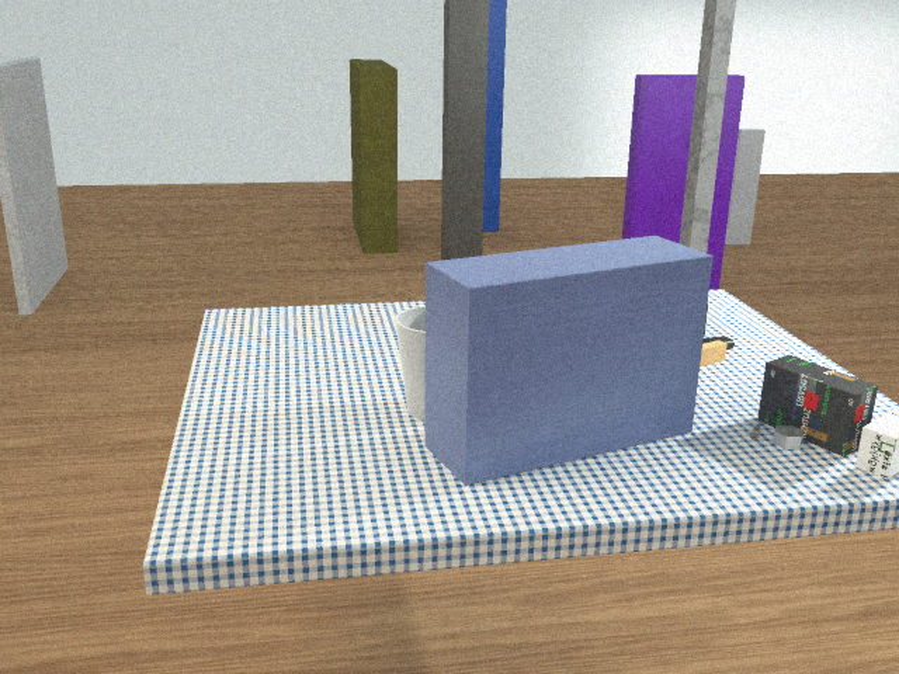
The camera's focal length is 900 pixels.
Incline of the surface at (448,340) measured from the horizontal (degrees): 90
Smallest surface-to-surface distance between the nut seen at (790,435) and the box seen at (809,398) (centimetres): 0.6
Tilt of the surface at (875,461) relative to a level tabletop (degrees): 90
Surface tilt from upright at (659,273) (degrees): 0
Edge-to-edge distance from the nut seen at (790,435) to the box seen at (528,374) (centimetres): 7.7
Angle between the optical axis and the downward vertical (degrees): 70
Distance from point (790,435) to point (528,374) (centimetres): 28.0
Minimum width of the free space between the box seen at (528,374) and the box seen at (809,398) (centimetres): 8.1
